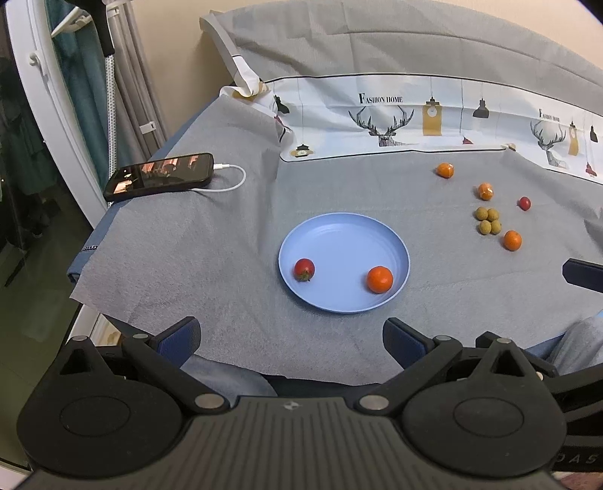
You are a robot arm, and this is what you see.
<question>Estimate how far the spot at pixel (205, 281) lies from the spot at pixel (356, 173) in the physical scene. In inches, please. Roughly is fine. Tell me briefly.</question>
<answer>Around 18 inches, point to point.</answer>
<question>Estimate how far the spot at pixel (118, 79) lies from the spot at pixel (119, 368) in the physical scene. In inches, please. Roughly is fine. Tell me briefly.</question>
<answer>Around 35 inches, point to point.</answer>
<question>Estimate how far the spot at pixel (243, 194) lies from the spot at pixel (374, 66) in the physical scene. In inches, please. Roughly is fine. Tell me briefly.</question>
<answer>Around 21 inches, point to point.</answer>
